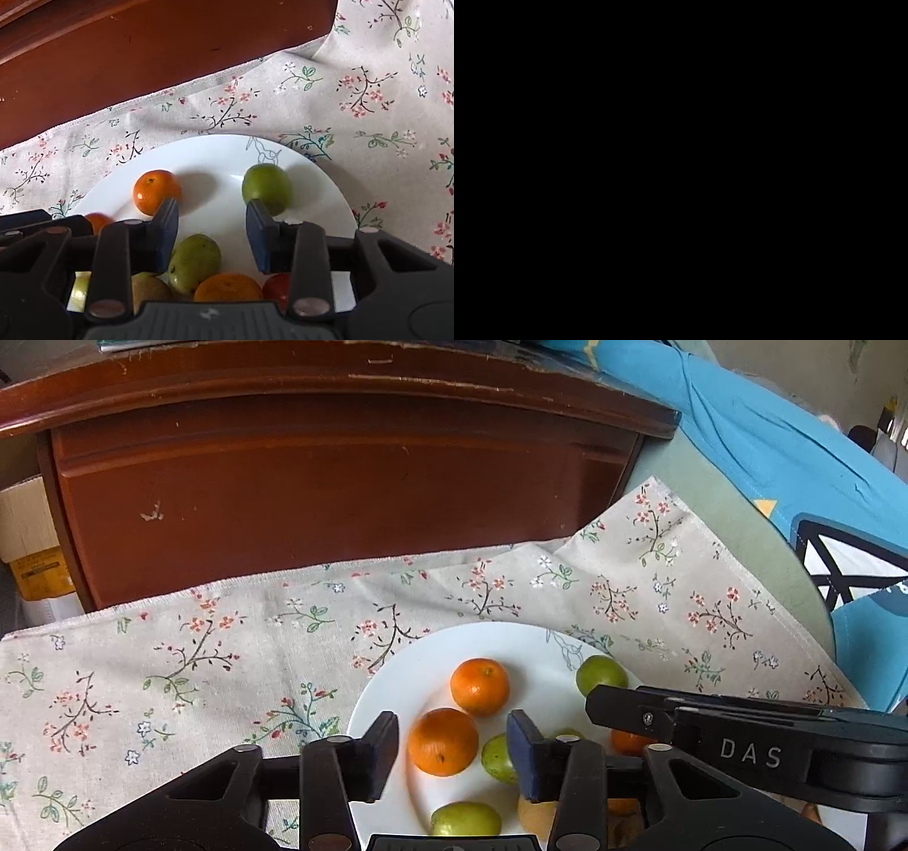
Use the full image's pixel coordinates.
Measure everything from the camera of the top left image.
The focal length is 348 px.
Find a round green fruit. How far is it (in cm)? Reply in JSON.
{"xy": [267, 188], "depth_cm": 19.0}
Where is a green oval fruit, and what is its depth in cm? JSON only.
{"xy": [194, 261], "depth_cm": 17.6}
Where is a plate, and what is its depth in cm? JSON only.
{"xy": [213, 156], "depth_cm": 25.0}
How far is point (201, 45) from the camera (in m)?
0.30
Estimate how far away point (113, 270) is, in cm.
7.0
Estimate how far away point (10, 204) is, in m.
0.30
